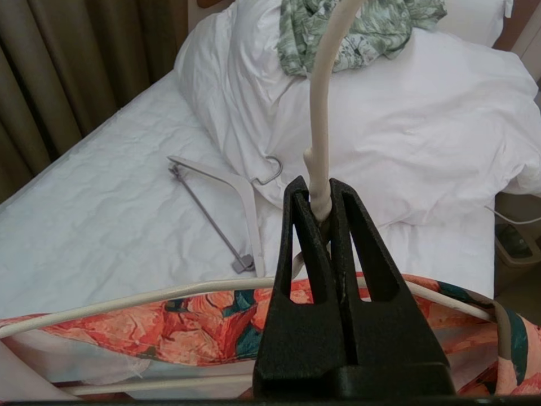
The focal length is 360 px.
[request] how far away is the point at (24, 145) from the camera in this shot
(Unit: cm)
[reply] 153.2 cm
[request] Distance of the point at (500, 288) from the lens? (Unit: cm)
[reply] 142.6 cm
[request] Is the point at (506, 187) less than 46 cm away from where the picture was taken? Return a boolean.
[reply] false
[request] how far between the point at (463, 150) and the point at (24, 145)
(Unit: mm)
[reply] 1615 mm
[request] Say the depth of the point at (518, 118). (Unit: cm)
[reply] 93.7 cm
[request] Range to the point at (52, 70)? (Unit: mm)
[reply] 1488 mm
